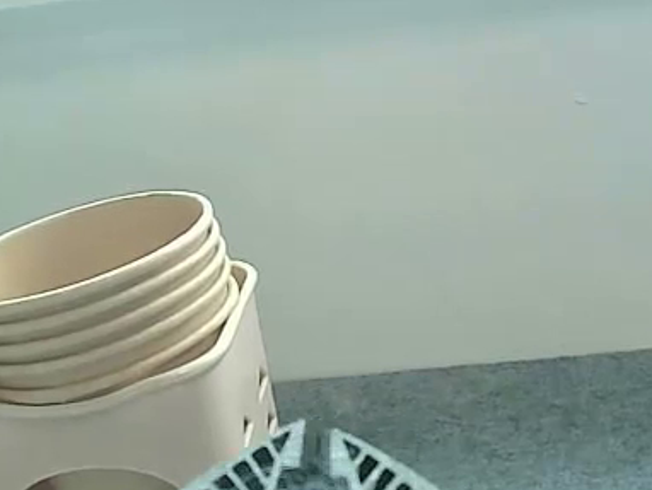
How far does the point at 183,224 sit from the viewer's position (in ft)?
0.75

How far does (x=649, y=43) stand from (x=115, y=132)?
29.6cm

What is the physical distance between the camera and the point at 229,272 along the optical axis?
0.21 metres

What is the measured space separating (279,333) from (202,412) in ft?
0.97

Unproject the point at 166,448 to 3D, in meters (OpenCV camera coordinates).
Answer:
(-0.040, 0.051, 0.193)

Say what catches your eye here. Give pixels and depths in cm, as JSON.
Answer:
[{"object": "wall", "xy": [570, 144], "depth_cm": 42.6}]

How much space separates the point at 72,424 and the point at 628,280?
357 mm

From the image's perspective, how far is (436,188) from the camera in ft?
1.46

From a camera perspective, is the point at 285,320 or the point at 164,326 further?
the point at 285,320

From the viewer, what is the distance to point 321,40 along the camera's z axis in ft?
1.38

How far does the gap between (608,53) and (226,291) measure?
0.945 ft

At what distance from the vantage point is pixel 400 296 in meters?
0.47

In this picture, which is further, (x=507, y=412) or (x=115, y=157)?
(x=115, y=157)

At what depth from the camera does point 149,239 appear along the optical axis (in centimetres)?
23.9

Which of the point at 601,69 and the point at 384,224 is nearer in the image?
the point at 601,69

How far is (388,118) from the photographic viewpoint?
43.2cm

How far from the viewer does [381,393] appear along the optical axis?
1.519 feet

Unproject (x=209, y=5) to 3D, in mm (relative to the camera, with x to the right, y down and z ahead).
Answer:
(-61, -126, 421)
